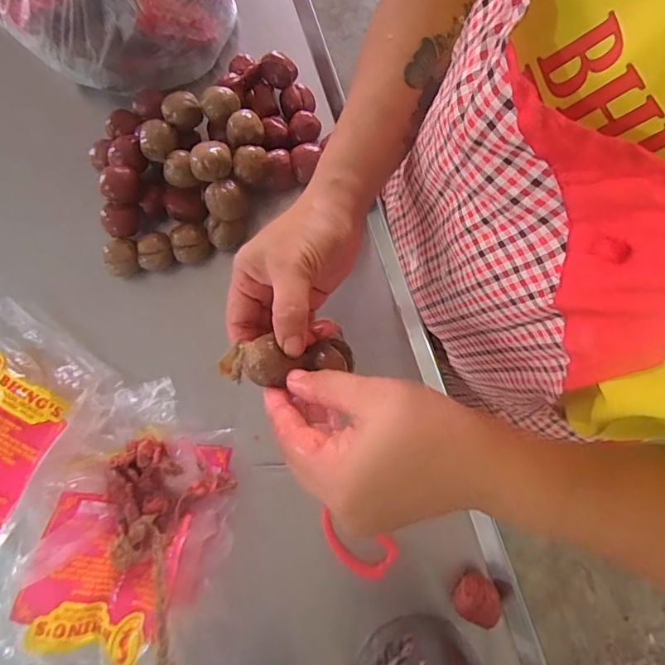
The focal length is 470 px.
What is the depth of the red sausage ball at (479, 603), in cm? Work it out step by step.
Edges: (477, 569), (477, 626)
Real span ≈ 4.8 cm
Span in pixels = 626 − 569 = 57 px
Depth = focal length × real span ÷ span in pixels = 470 × 4.8 ÷ 57 = 39.6 cm
